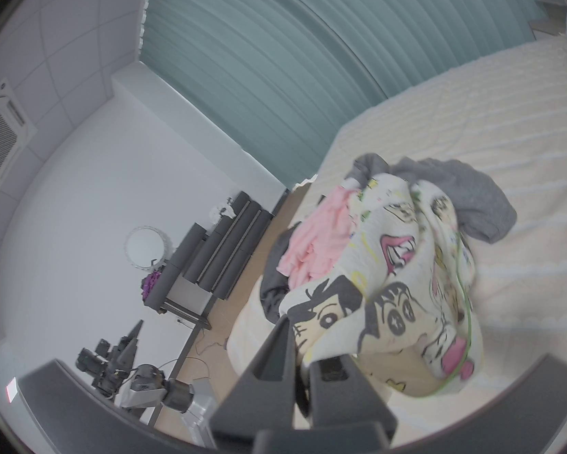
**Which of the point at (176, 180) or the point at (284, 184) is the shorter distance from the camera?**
point at (176, 180)

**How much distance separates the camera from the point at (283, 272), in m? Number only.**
0.43

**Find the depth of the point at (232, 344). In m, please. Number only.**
0.54

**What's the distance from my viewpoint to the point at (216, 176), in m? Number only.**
2.10

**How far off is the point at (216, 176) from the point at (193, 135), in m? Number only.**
0.56

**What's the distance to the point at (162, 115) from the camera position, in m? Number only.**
1.61

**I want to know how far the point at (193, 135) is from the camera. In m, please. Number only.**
1.82

